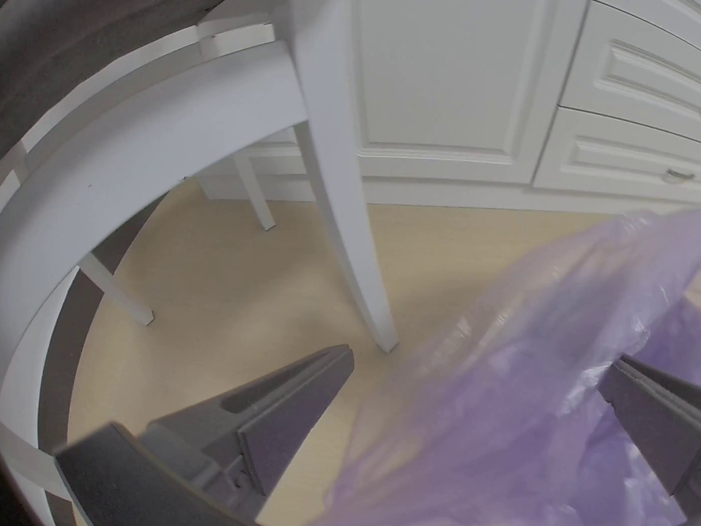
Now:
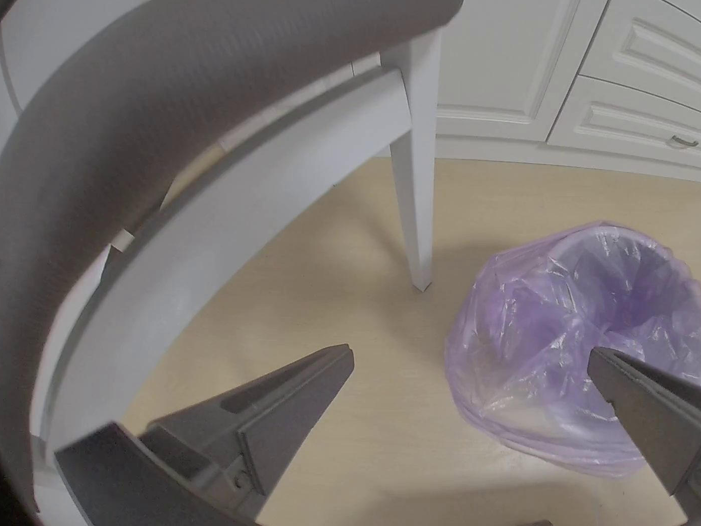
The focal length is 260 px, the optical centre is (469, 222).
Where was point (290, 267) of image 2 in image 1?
[246, 315]
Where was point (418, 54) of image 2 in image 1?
[305, 18]
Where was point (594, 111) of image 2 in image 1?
[580, 147]
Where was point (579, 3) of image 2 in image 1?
[551, 28]
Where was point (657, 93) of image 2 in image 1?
[645, 122]
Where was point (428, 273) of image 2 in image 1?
[391, 331]
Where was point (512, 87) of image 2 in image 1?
[489, 124]
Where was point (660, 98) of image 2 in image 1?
[650, 127]
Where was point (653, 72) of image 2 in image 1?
[639, 98]
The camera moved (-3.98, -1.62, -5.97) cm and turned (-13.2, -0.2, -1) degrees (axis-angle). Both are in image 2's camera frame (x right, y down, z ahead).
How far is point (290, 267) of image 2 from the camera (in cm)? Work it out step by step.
In image 1: (246, 315)
Lens distortion: too large to triangulate
Estimated depth ~ 42.7 cm
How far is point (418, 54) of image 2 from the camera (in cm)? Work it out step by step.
In image 1: (305, 18)
Lens distortion: too large to triangulate
Estimated depth ~ 11.8 cm
